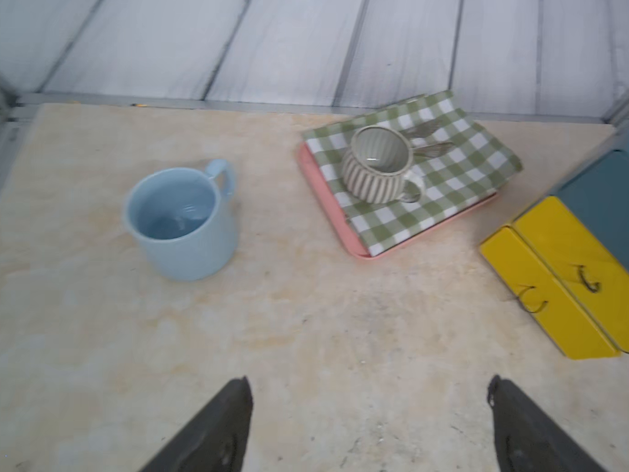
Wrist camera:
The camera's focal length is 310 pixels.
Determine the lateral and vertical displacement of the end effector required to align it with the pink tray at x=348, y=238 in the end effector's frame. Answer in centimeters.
Left by 1.4 centimeters; down by 12.9 centimeters
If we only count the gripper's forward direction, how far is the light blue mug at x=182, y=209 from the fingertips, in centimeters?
28.5 centimeters
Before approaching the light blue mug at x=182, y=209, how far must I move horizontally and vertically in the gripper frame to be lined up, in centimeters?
Left by 22.5 centimeters; down by 8.4 centimeters
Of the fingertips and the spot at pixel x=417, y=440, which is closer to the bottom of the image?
The spot at pixel x=417, y=440
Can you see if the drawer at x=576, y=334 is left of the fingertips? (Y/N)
N
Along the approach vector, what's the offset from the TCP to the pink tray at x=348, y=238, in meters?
0.294 meters
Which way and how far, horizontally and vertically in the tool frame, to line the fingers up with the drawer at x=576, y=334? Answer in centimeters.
Right by 27.4 centimeters; down by 21.5 centimeters
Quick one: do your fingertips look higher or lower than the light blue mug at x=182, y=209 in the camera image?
Lower
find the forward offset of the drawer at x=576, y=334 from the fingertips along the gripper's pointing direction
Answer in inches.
8.5 inches
